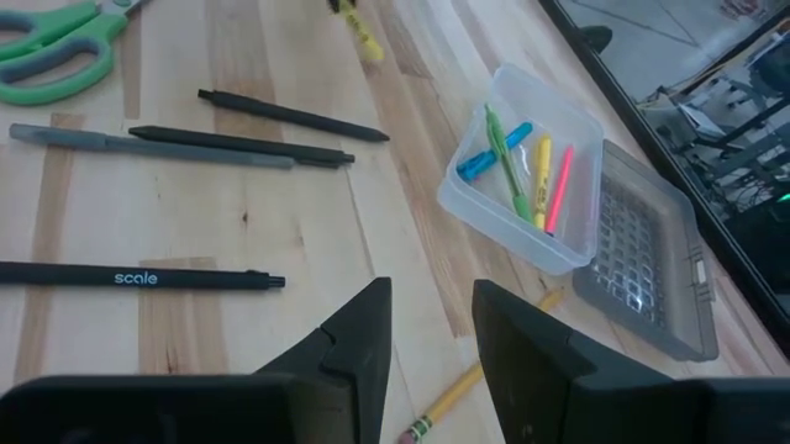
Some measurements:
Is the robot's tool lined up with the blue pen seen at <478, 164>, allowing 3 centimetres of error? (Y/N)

N

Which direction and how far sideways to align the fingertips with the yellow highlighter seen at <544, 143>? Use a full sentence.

The left/right gap between the gripper fingers and the yellow highlighter seen at <544, 143> measures 14.4 centimetres to the right.

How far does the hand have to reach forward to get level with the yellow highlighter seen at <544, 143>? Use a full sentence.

Along the tool axis, the yellow highlighter seen at <544, 143> sits beyond the tool tip by 32.4 centimetres.

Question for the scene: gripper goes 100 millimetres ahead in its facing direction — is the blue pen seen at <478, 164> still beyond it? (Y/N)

Y

